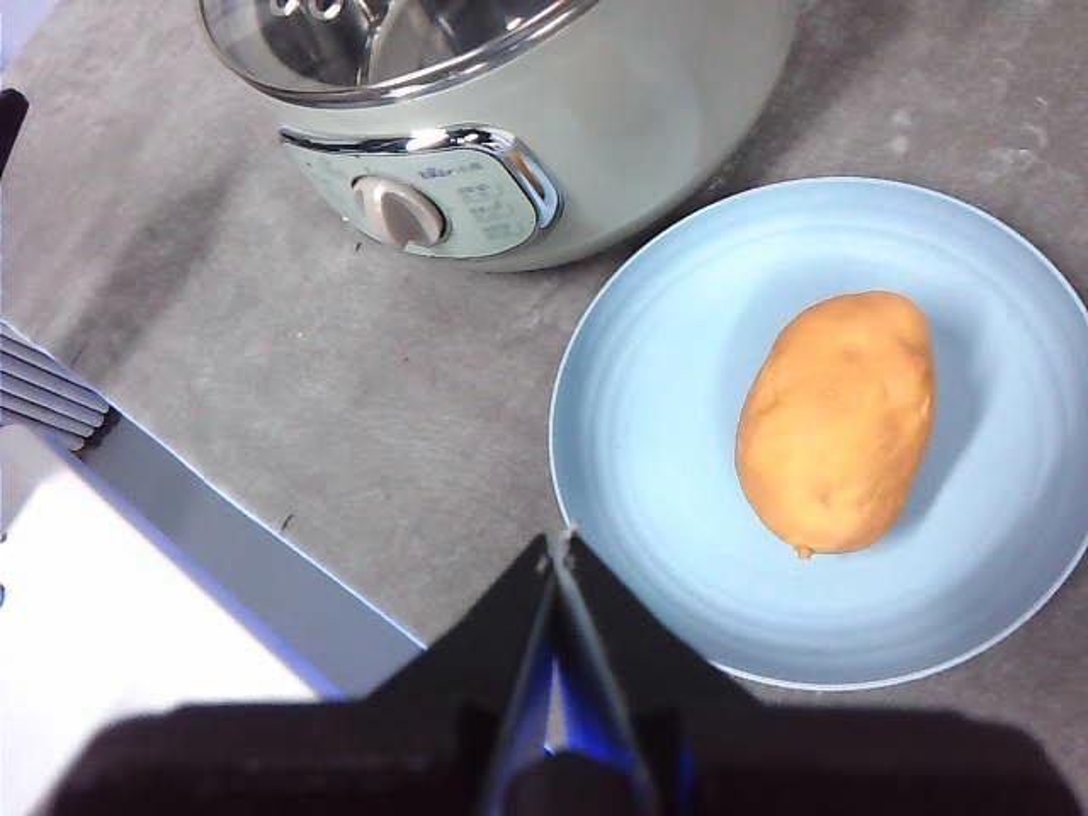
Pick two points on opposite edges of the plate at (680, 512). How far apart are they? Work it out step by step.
True size ≈ 20.0 cm
Edge pixels: (818, 177), (818, 691)
Apparent size = 691 − 177 = 514 px
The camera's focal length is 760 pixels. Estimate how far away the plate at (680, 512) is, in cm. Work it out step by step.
Depth = focal length × true size ÷ apparent size = 760 × 20.0 ÷ 514 = 29.6 cm
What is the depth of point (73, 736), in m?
0.37
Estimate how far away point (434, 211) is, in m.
0.31
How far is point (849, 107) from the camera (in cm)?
35.4
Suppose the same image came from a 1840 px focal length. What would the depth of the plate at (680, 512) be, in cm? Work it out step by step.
Depth = focal length × true size ÷ apparent size = 1840 × 20.0 ÷ 514 = 71.6 cm
